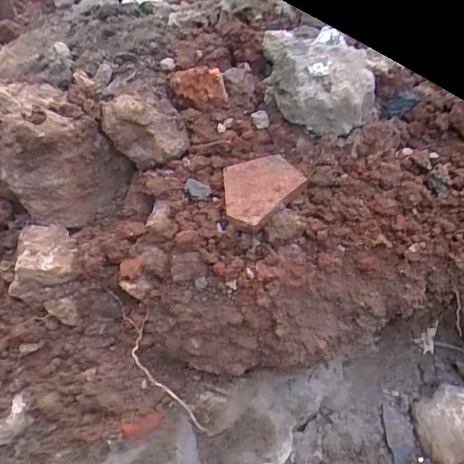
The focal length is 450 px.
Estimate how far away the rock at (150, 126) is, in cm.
29.3
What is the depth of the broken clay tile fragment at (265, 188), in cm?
27.5
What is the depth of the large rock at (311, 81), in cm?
31.1
